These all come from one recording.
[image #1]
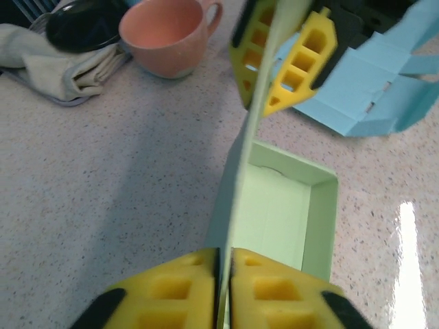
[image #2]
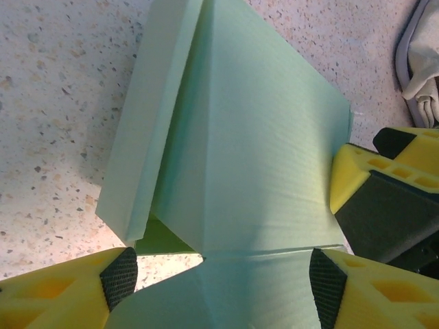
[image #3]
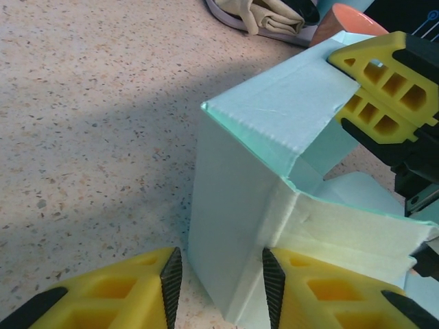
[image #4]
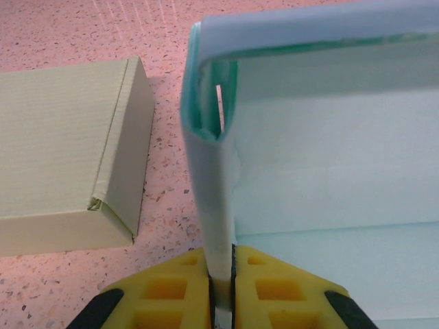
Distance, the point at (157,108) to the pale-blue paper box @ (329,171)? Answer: It comes to 0.134 metres.
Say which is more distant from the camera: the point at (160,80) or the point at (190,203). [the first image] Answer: The point at (160,80) is more distant.
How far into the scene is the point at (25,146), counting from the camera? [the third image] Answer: 0.154 metres.
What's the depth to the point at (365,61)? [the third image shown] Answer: About 0.139 metres from the camera.
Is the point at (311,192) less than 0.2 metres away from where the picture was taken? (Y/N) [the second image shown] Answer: Y
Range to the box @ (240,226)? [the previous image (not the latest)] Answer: Looks like 0.099 metres.
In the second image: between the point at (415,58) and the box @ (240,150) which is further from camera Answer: I'd go with the point at (415,58).
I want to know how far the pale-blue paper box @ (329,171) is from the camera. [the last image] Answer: Depth: 0.103 metres.
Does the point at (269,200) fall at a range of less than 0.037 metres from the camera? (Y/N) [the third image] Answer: N
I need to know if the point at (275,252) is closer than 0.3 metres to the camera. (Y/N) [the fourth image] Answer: Y
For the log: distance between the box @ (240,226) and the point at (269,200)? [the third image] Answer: It comes to 0.021 metres.
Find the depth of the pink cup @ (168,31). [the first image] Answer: Roughly 0.398 metres from the viewpoint.
